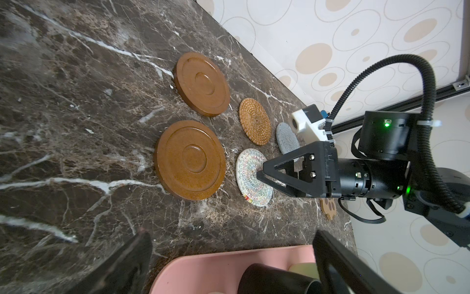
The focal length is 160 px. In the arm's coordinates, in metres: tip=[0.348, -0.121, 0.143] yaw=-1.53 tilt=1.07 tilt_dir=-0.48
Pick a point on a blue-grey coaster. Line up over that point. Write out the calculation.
Blue-grey coaster: at (287, 142)
Spot straight below the gripper: (151, 233)
Error right in the image ≈ 0.315 m
Error up in the image ≈ 0.194 m
Image right, in the arm's axes = (cos(yaw), sin(yaw)) = (cos(-1.53), sin(-1.53)) = (0.041, -0.999)
Image up, in the arm's axes = (-sin(yaw), cos(yaw)) = (0.999, 0.041)
Move = error right × image right + error up × image up = 0.315 × (0.041, -0.999) + 0.194 × (0.999, 0.041) = (0.207, -0.307) m
New position = tip + move = (0.348, -0.121) + (0.207, -0.307) = (0.555, -0.428) m
Distance to move = √(0.207² + (-0.307)²) = 0.370 m
Lined up already (within 0.02 m)? 0.370 ≥ 0.02, so no
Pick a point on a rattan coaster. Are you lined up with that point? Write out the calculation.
Rattan coaster: at (255, 121)
Spot straight below the gripper: (151, 233)
Error right in the image ≈ 0.182 m
Error up in the image ≈ 0.203 m
Image right, in the arm's axes = (cos(yaw), sin(yaw)) = (cos(-1.53), sin(-1.53)) = (0.041, -0.999)
Image up, in the arm's axes = (-sin(yaw), cos(yaw)) = (0.999, 0.041)
Move = error right × image right + error up × image up = 0.182 × (0.041, -0.999) + 0.203 × (0.999, 0.041) = (0.210, -0.173) m
New position = tip + move = (0.348, -0.121) + (0.210, -0.173) = (0.558, -0.294) m
Distance to move = √(0.210² + (-0.173)²) = 0.272 m
Lined up (within 0.02 m)? 0.272 ≥ 0.02, so no
